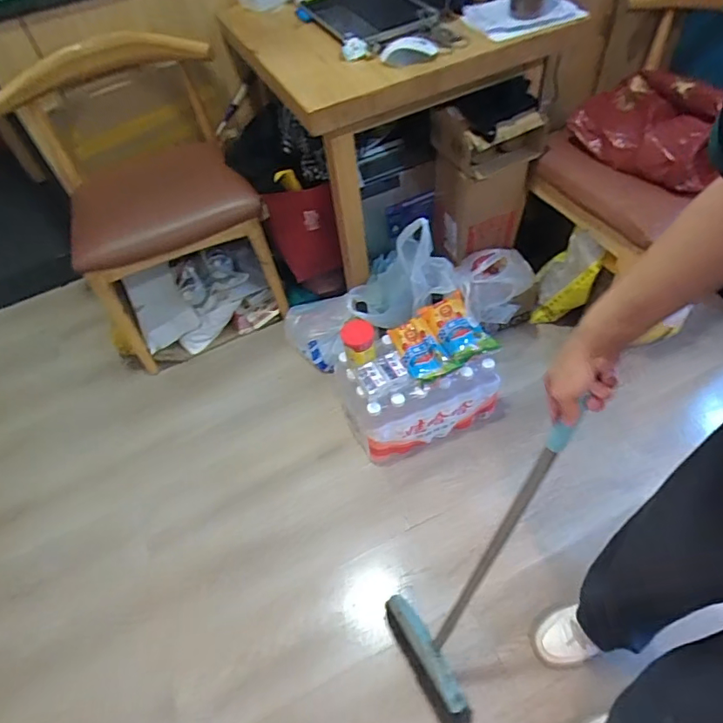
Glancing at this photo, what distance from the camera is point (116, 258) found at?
1354 millimetres

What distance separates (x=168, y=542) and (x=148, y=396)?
50.3 centimetres

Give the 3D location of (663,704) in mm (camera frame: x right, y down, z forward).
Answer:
(400, 454, 669)

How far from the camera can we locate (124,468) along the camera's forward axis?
144.7cm

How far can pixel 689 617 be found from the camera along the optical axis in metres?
0.831

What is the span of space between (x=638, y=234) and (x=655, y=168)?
0.511 feet

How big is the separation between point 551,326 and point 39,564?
5.123ft

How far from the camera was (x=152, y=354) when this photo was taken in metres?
1.623

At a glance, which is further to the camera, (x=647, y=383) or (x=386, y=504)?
(x=647, y=383)

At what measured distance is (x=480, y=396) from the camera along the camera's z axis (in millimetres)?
1281

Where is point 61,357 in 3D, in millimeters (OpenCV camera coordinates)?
(-1031, -13, 1733)

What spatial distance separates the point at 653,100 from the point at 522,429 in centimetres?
87.3

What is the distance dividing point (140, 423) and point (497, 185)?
1.239 metres

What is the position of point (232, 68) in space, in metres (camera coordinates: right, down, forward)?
(-0.416, -0.942, 1.621)

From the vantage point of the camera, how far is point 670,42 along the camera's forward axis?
1.300 meters

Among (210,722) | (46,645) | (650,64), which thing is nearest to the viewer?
(210,722)

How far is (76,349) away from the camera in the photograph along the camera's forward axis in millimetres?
1781

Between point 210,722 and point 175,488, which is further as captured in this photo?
point 175,488

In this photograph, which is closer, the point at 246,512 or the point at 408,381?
the point at 408,381

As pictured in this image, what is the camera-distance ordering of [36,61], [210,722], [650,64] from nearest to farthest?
1. [210,722]
2. [650,64]
3. [36,61]

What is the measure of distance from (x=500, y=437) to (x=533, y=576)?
354mm

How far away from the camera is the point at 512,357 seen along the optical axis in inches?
58.58

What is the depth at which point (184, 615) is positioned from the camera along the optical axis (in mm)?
1165
